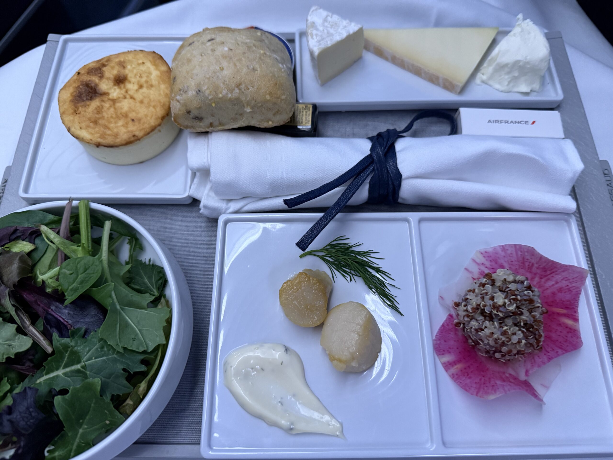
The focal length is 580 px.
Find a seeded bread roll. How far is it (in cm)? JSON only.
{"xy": [231, 81], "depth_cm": 32.3}
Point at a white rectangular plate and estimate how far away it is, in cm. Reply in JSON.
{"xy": [409, 88], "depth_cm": 37.8}
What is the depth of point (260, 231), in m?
0.33
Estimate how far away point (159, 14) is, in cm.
43.0
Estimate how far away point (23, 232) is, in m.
0.30
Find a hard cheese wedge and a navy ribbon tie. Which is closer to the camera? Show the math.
Hard cheese wedge: at (433, 51), depth ≈ 37.8 cm
Navy ribbon tie: at (361, 172), depth ≈ 33.6 cm
Comparison: 33.6 < 37.8
Answer: navy ribbon tie
